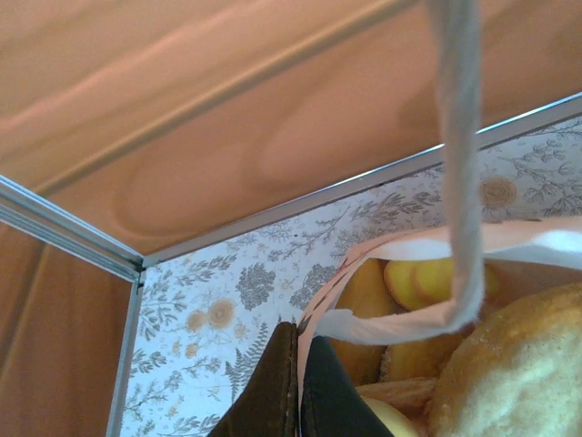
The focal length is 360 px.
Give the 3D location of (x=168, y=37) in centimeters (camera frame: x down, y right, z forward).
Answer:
(-16.9, -11.6, 33.1)

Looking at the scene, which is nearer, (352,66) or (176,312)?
(352,66)

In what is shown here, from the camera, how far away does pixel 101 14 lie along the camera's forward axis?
0.309 m

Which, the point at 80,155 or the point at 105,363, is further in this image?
the point at 105,363

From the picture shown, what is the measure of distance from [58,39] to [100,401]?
46.8 centimetres

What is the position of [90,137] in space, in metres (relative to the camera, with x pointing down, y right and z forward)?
(-0.093, -0.236, 0.413)

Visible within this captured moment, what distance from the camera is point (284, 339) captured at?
0.079 m

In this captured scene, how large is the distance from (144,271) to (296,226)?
295 millimetres

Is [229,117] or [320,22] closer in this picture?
[320,22]

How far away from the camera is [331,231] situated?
1.478ft

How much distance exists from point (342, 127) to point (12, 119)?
371mm

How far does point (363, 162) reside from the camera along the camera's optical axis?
1.584 feet

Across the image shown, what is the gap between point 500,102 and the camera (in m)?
0.419

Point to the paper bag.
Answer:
(383, 323)

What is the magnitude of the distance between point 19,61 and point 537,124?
0.545 metres

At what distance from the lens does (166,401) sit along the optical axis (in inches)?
17.00

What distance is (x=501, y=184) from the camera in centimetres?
38.2

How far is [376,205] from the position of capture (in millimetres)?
439
